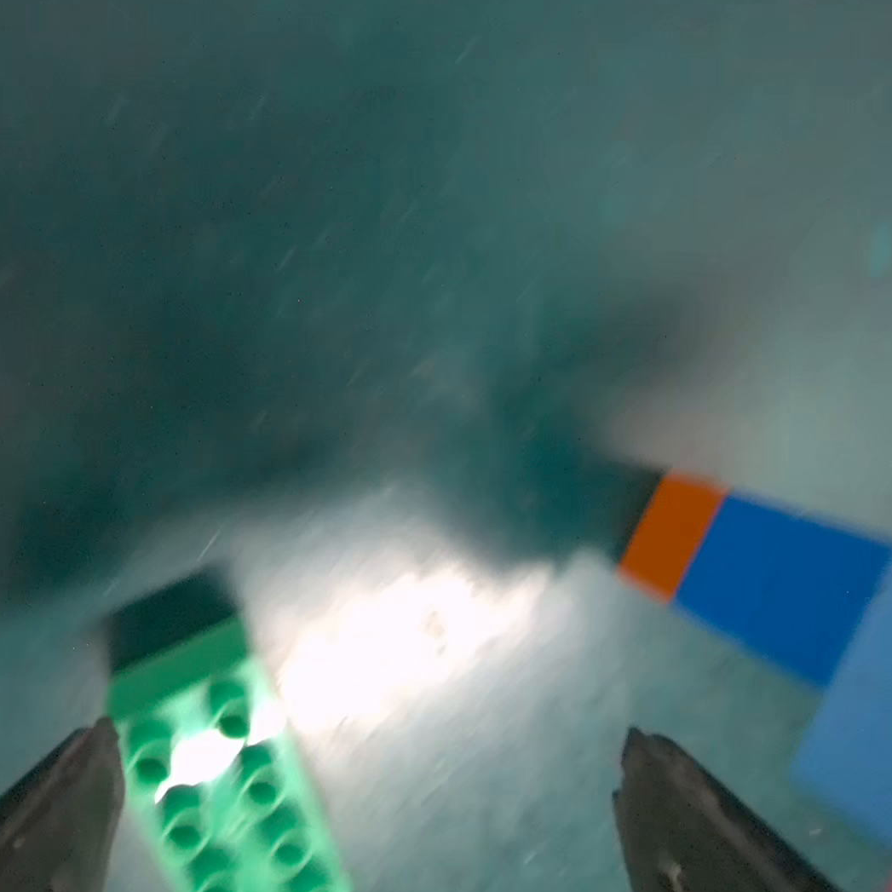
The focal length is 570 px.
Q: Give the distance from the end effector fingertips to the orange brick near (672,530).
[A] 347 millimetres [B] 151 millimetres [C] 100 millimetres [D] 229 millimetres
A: C
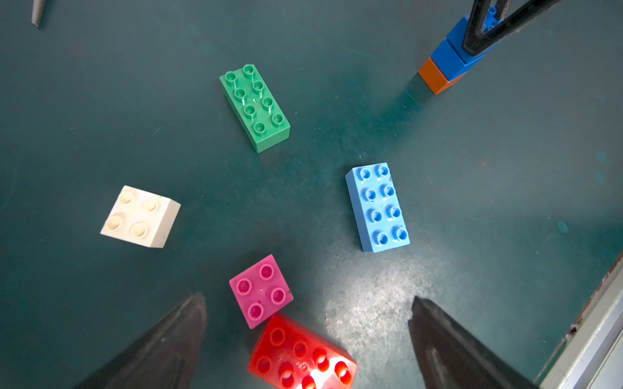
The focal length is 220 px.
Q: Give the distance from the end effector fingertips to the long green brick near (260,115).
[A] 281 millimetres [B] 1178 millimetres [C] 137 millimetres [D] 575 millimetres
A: C
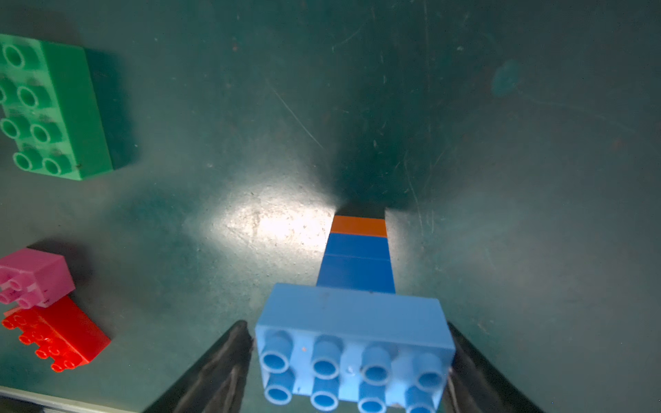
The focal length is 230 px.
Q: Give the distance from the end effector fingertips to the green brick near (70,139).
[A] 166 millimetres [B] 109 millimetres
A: A
